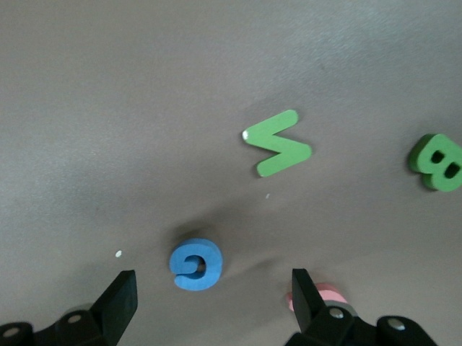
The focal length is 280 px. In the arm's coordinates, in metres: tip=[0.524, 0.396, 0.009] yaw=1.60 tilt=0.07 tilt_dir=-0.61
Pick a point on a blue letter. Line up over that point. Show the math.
Blue letter: pixel (196, 263)
Going straight down, the gripper lands at: (215, 271)
Offset right in the image ≈ -0.011 m
Offset up in the image ≈ 0.004 m
Image right, in the arm's axes = (cos(yaw), sin(yaw)) = (cos(1.60), sin(1.60)) = (-0.029, 1.000)
Image up, in the arm's axes = (-sin(yaw), cos(yaw)) = (-1.000, -0.029)
Move = offset right * image right + offset up * image up = -0.011 * (-0.029, 1.000) + 0.004 * (-1.000, -0.029) = (-0.004, -0.011) m
Target = tip + move = (0.524, 0.396) + (-0.004, -0.011) = (0.520, 0.385) m
Length of the move = sqrt((-0.004)^2 + (-0.011)^2) = 0.012 m
Lined up before the move (within 0.02 m)? 0.012 < 0.02, so yes
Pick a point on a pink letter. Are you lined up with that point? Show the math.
Pink letter: pixel (334, 296)
Going straight down, the gripper lands at: (215, 271)
Offset right in the image ≈ 0.073 m
Offset up in the image ≈ -0.017 m
Image right, in the arm's axes = (cos(yaw), sin(yaw)) = (cos(1.60), sin(1.60)) = (-0.029, 1.000)
Image up, in the arm's axes = (-sin(yaw), cos(yaw)) = (-1.000, -0.029)
Move = offset right * image right + offset up * image up = 0.073 * (-0.029, 1.000) + (-0.017) * (-1.000, -0.029) = (0.015, 0.073) m
Target = tip + move = (0.524, 0.396) + (0.015, 0.073) = (0.539, 0.469) m
Length of the move = sqrt(0.015^2 + 0.073^2) = 0.075 m
Lined up (within 0.02 m)? 0.075 >= 0.02, so no
